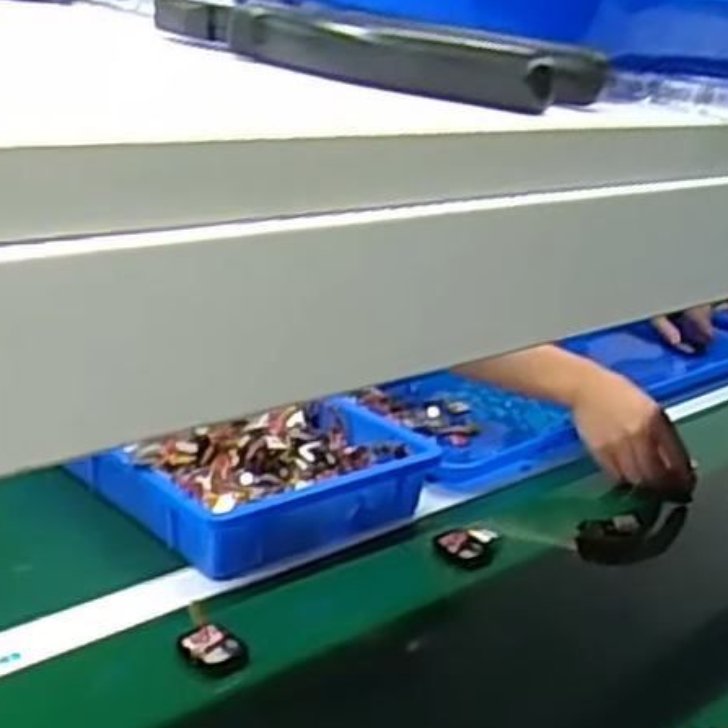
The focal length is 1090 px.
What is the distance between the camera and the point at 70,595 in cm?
79.5

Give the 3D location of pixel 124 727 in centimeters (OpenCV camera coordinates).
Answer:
(-14.9, 22.7, 66.9)

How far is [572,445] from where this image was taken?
3.572ft

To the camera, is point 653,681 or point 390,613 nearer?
point 390,613

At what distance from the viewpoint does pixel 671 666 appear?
5.706 ft

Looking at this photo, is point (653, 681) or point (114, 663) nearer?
point (114, 663)

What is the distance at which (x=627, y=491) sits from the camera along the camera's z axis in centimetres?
103.7

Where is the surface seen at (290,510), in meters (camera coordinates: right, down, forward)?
(-0.057, 0.115, 0.846)

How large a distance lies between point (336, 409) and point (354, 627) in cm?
26.4

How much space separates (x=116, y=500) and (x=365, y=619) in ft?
0.78

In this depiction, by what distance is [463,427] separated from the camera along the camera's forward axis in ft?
3.66

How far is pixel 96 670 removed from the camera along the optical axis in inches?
27.70

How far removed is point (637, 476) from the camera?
1.01 m

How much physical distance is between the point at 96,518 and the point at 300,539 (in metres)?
0.16

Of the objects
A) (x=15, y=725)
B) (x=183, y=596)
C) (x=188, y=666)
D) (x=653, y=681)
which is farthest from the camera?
(x=653, y=681)

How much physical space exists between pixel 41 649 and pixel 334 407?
37.1cm

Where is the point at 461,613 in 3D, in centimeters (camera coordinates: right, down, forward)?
(14.3, 36.6, 157.1)

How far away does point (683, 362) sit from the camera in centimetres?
145.0

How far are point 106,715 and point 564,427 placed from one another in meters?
0.61

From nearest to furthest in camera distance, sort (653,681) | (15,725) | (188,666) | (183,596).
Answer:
(15,725) < (188,666) < (183,596) < (653,681)

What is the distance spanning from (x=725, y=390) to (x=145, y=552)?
88.9 cm

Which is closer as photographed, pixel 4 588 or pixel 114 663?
pixel 114 663

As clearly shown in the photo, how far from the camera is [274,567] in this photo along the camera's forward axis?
84.2 cm
